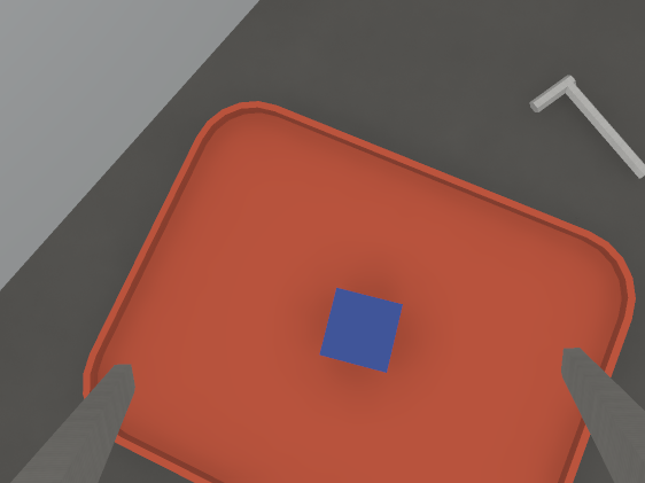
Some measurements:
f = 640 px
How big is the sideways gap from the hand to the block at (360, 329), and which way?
Right: 1.2 centimetres.
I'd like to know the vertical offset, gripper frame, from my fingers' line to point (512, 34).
Up: 2.3 centimetres.
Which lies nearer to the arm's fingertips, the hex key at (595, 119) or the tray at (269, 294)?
The tray.
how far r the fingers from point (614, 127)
Approx. 32.0 centimetres.
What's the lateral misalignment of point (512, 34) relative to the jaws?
Right: 10.8 centimetres.
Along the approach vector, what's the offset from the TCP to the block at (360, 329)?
Approx. 19.0 centimetres.
